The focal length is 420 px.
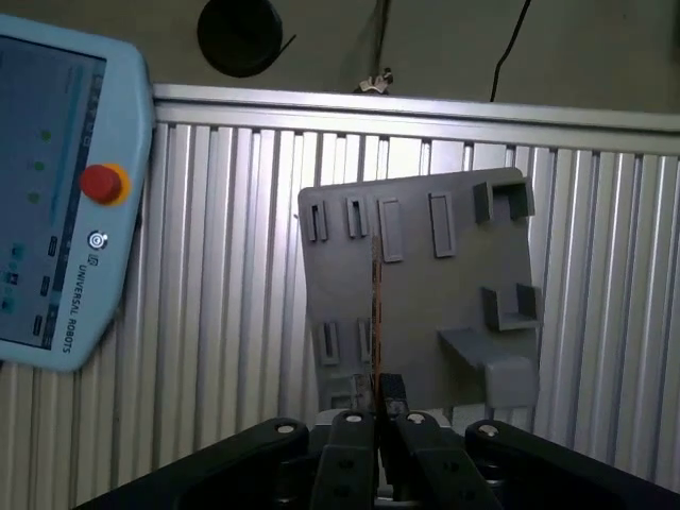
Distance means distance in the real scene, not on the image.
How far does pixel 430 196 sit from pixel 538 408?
22.6 cm

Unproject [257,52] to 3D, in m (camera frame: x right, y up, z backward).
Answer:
(-0.230, 0.572, -1.155)

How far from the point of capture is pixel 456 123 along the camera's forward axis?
39.1 cm

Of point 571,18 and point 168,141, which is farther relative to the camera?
point 571,18

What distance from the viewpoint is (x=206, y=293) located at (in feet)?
1.299

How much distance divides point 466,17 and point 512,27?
0.430 ft

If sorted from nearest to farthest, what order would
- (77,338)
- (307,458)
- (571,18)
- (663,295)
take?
(307,458) → (77,338) → (663,295) → (571,18)

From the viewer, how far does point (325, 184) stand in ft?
1.276

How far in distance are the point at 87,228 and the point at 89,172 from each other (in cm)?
5.1

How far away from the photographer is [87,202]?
0.359m

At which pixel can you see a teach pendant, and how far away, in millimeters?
[53,191], 363 millimeters

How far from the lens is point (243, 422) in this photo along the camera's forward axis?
0.398 metres

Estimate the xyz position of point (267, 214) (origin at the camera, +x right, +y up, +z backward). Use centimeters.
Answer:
(-6.8, 4.2, -39.0)

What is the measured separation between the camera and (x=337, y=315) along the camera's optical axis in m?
0.386

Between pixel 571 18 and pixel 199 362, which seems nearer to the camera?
pixel 199 362

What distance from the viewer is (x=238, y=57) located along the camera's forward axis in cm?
115.5

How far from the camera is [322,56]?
118.0 cm

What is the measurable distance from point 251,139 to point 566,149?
29.4cm
